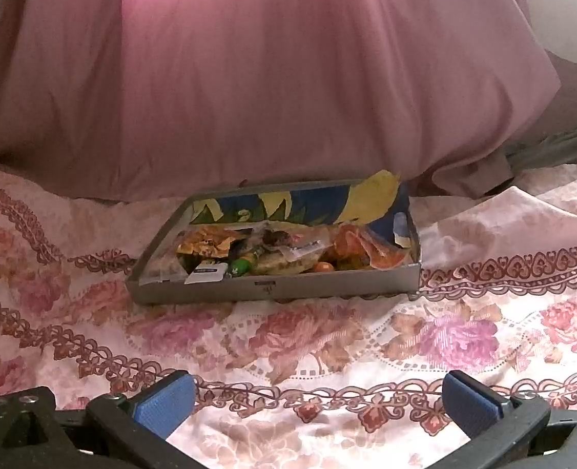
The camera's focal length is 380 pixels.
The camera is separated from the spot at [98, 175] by 90.2cm.
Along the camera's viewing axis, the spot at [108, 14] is 75.3cm out.
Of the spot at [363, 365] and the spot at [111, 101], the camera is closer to the spot at [363, 365].
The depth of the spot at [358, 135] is 68.0cm.
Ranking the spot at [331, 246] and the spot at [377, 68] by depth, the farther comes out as the spot at [377, 68].
